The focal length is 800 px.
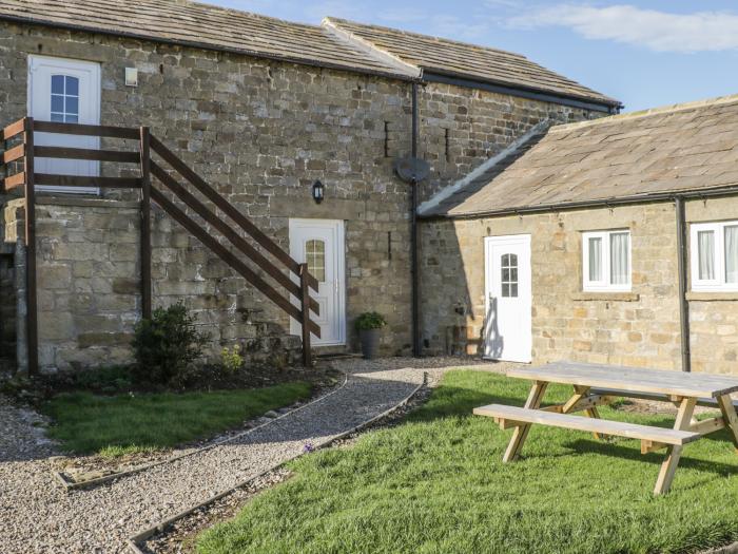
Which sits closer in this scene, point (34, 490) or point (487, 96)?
point (34, 490)

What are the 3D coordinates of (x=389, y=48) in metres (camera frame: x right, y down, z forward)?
(0.41, -4.54, 15.88)

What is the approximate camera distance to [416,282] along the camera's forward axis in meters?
15.0

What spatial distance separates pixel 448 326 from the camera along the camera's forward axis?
48.1ft

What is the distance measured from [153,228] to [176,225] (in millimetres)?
419

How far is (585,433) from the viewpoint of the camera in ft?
24.6

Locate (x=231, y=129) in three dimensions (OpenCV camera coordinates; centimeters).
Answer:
(-226, -242, 1314)

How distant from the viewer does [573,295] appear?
40.5ft

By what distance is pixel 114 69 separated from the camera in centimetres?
1217

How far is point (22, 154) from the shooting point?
1005 centimetres

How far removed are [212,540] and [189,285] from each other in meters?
6.34

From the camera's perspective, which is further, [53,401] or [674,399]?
[53,401]

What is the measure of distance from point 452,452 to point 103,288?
217 inches

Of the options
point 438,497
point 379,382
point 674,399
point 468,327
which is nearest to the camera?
point 438,497

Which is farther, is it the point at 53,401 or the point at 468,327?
the point at 468,327

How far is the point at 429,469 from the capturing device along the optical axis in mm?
6242

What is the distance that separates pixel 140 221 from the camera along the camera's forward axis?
1048 centimetres

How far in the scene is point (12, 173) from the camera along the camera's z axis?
1134cm

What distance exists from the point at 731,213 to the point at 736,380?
4613mm

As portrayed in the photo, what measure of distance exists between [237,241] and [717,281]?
6588mm

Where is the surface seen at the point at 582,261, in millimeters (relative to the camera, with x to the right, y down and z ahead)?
(3259, -241, 12219)

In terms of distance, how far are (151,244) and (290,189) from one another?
3728 mm

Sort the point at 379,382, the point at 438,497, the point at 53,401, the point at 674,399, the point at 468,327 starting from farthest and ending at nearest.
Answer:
the point at 468,327
the point at 379,382
the point at 53,401
the point at 674,399
the point at 438,497
